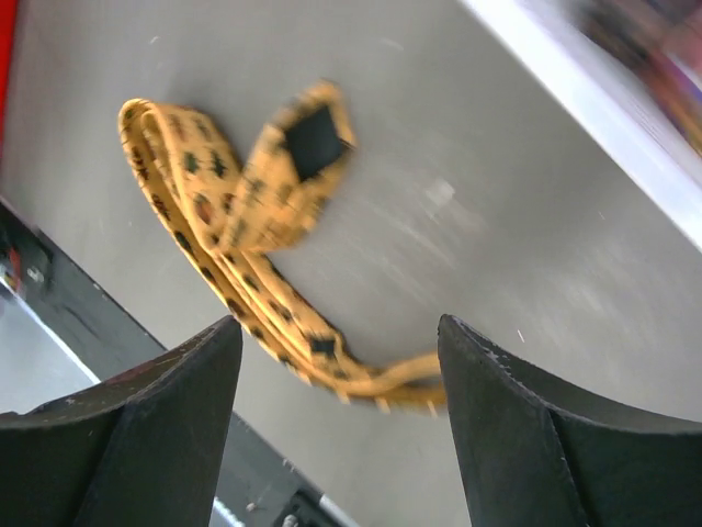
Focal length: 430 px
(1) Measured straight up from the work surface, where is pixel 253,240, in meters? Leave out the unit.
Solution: 0.048
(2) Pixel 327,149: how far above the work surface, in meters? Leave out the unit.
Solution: 0.025
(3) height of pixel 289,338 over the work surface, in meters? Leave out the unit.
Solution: 0.027
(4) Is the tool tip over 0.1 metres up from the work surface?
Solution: yes
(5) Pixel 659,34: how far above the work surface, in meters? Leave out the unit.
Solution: 0.053
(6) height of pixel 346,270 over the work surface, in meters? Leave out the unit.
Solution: 0.000
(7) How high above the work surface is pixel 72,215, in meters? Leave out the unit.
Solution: 0.000
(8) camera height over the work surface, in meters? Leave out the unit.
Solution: 0.304
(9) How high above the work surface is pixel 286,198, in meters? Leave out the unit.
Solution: 0.043
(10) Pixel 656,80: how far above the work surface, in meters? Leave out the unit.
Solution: 0.041
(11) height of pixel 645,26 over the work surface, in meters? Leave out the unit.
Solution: 0.053
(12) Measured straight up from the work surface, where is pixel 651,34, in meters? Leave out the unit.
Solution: 0.052
